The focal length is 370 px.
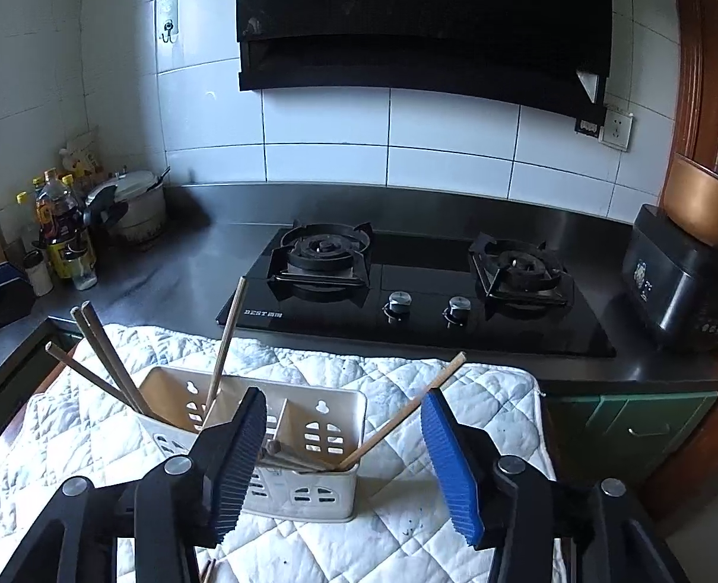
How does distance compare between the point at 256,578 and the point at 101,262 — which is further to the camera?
the point at 101,262

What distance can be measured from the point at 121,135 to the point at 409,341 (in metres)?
1.080

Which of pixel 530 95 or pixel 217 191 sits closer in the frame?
pixel 530 95

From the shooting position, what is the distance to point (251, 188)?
96.4cm

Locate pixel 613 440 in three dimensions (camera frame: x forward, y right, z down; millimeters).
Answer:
(589, 545, 307)

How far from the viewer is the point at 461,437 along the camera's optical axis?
0.093 m

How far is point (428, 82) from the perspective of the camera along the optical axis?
0.729 m

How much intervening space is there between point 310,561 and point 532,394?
0.366 metres

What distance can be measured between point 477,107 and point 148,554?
978 mm

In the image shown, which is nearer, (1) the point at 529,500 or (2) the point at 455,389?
(1) the point at 529,500

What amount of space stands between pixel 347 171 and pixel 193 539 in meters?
0.961

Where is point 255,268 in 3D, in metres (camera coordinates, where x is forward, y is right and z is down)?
(0.786, -0.228, -0.051)

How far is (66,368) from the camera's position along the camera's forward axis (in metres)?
0.466

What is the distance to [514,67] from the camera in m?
0.680

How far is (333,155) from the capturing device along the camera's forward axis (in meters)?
0.923

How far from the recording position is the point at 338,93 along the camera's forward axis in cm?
82.9

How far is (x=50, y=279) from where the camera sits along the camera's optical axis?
698mm
